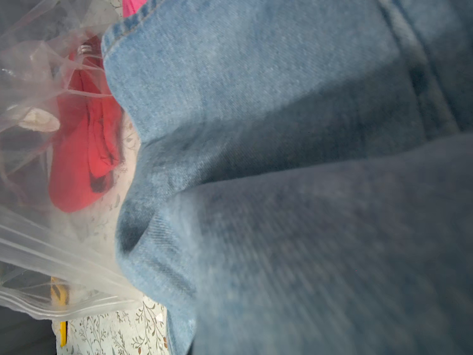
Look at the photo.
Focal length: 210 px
[INFO] the red cloth at x=85, y=139 in-plane gripper correction: Left by 0.25 metres, up by 0.00 metres
[INFO] gripper advance to level with the red cloth at x=85, y=139: 0.26 metres
